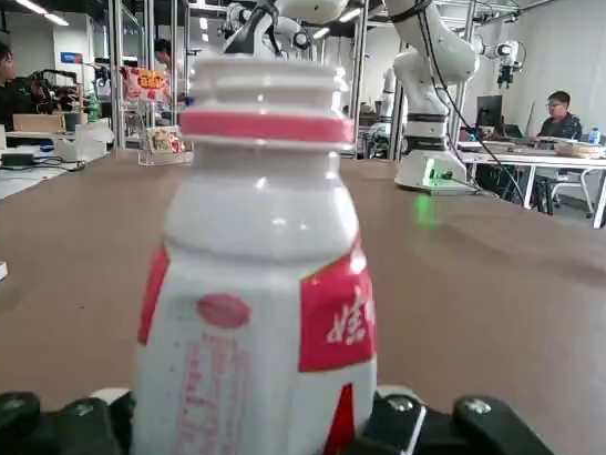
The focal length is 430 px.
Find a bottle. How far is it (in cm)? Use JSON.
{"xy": [256, 312], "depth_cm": 8.3}
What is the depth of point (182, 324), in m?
0.087
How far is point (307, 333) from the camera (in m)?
0.086
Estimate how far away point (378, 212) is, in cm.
90.3
